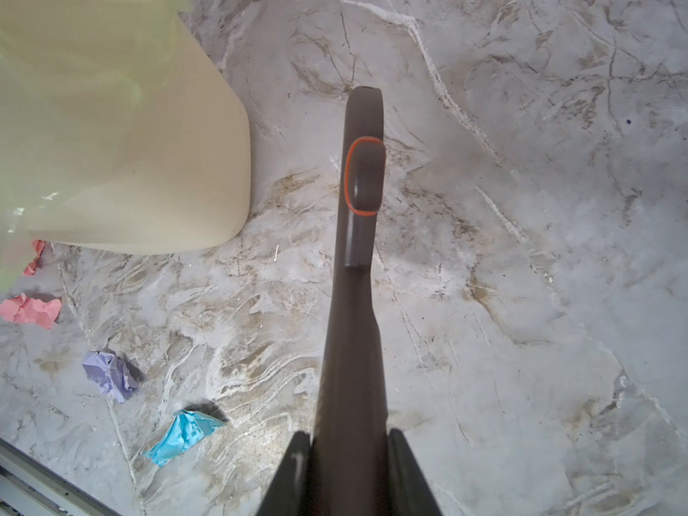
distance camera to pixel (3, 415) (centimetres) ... 44
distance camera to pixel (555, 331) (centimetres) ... 30
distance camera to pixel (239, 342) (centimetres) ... 37
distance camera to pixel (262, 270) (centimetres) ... 38
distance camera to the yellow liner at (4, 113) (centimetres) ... 15
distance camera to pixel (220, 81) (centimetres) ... 34
